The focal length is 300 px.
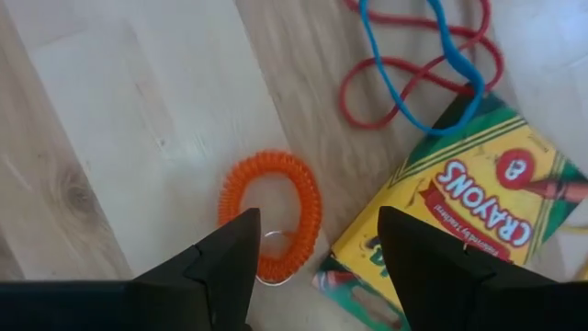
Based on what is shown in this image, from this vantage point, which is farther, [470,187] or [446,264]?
[470,187]

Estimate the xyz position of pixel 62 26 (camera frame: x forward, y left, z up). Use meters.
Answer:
(0.121, 0.096, 0.058)

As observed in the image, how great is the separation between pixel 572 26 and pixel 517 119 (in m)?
0.055

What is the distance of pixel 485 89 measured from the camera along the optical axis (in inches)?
5.22

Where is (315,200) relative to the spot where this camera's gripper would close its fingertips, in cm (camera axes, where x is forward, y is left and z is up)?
(2.0, 0.2, 0.5)

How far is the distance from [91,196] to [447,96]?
0.536 ft

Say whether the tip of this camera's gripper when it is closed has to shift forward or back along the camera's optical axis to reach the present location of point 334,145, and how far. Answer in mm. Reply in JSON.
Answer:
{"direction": "forward", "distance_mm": 23}

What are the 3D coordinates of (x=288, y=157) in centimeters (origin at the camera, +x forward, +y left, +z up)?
(13.0, 0.3, 0.5)

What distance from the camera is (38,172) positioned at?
127 millimetres

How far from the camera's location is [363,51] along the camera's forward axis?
0.129m

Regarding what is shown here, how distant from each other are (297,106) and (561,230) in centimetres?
14.2

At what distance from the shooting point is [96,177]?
5.05 inches

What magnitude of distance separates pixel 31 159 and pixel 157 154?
0.053m

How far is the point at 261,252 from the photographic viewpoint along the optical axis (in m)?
0.135

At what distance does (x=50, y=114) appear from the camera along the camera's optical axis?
0.124 metres

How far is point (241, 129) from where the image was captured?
13.0 cm

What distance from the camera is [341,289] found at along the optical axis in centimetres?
13.5

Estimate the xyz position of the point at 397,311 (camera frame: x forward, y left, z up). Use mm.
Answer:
(136, -47, -66)

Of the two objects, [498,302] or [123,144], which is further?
[123,144]

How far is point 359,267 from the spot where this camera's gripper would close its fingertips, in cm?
3.5

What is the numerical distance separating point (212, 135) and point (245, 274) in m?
0.067

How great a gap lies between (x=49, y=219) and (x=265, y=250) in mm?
96

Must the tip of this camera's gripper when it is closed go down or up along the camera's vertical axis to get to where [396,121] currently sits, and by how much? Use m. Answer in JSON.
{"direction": "up", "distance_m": 0.040}

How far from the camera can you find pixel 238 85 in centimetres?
12.8

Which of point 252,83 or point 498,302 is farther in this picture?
point 252,83
